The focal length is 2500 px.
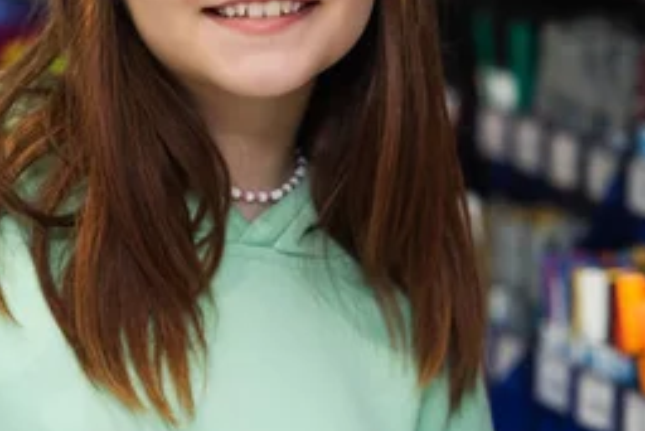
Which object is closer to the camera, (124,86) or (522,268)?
(124,86)

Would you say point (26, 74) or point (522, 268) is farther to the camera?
point (522, 268)

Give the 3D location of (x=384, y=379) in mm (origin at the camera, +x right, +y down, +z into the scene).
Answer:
(52, 138, 2116)

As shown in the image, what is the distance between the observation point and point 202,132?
6.70 feet

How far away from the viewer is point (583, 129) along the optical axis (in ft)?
8.99

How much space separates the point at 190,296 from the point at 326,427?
0.51 ft

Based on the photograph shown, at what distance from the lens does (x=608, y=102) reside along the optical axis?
106 inches

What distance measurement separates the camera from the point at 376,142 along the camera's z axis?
2.12 metres

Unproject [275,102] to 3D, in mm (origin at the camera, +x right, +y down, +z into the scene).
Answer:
(-39, -95, 2088)

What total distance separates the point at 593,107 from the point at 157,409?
886 millimetres

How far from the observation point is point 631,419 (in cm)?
256

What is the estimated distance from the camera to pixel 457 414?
7.08 feet

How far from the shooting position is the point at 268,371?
6.70 ft

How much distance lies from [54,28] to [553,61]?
33.2 inches

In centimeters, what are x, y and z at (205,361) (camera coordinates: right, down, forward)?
(-9, 12, 203)

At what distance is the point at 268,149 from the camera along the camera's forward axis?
2.11 meters

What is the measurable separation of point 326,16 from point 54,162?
26cm

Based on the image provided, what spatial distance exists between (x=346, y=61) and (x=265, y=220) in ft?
0.51

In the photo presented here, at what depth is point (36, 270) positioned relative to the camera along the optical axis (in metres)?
1.99

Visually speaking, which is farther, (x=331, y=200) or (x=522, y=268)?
(x=522, y=268)

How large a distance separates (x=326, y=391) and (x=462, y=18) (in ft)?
3.14
